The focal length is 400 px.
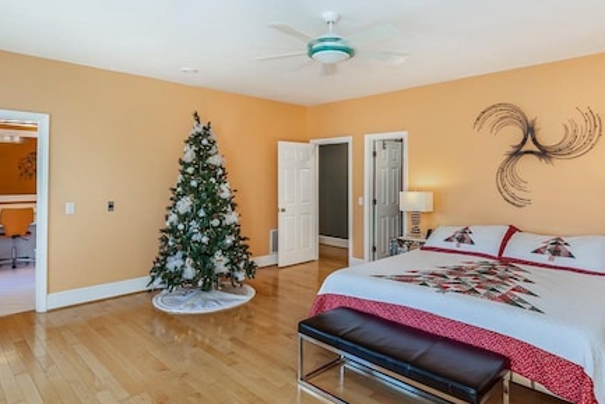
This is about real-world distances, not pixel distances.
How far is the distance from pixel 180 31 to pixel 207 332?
281cm

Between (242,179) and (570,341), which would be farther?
(242,179)

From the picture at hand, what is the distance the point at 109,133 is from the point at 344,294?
3521mm

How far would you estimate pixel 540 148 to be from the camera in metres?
4.30

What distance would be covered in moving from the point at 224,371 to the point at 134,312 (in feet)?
6.09

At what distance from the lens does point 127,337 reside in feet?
13.0

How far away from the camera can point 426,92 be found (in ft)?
17.5

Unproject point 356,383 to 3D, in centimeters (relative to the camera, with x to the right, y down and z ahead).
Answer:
(41, 130, 301)

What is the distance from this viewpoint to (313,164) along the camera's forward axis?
6.97 m

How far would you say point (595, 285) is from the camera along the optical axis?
301 centimetres

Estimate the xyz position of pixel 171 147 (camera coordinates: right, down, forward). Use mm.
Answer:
(-1757, -761, 5520)

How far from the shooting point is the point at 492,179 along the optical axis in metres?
4.73

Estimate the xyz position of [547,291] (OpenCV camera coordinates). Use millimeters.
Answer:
(1815, 655, 2891)

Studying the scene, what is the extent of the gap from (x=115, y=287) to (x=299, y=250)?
2768mm

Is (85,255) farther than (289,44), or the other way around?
(85,255)

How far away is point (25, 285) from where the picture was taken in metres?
5.79

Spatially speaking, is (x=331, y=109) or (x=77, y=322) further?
(x=331, y=109)

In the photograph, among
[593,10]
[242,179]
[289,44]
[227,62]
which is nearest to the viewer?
[593,10]

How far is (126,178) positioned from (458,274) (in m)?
4.08

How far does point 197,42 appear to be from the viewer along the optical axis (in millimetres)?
3813

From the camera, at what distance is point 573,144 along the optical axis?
404 centimetres

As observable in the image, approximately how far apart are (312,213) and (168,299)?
9.23ft

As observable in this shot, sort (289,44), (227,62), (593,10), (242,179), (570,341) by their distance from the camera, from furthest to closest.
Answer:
(242,179) > (227,62) > (289,44) > (593,10) > (570,341)
